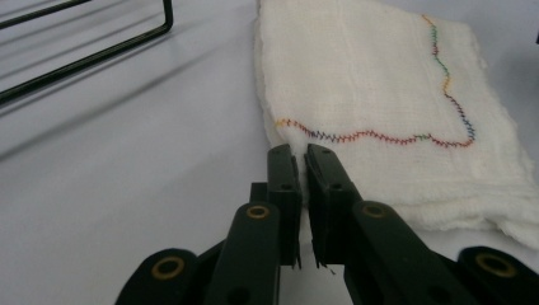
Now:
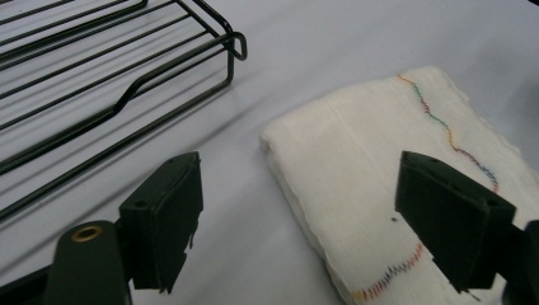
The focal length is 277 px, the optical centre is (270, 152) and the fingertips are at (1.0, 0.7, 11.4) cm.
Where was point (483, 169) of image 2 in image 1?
[466, 122]
